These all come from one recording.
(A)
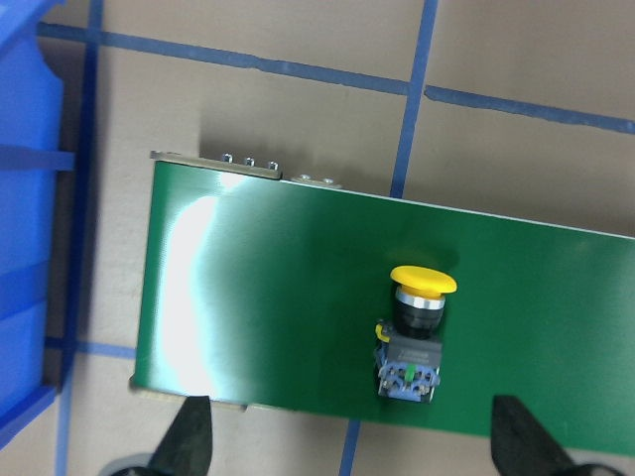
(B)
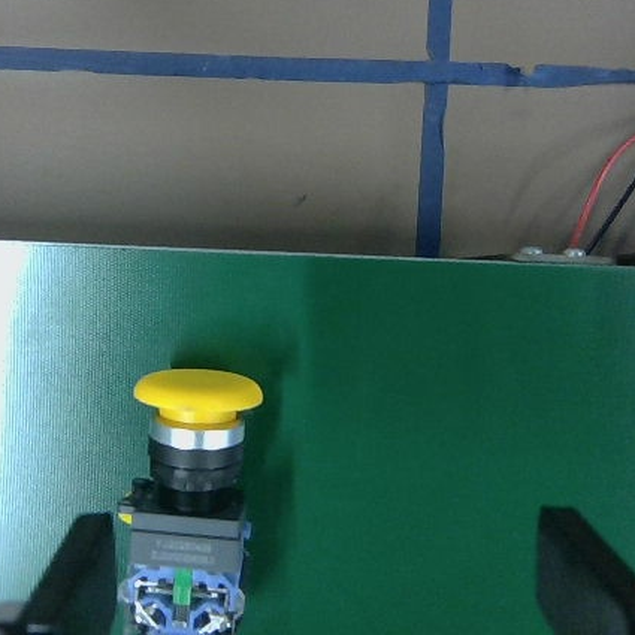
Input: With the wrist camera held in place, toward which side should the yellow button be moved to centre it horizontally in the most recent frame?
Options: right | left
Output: right
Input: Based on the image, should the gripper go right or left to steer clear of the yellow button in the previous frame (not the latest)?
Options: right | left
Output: left
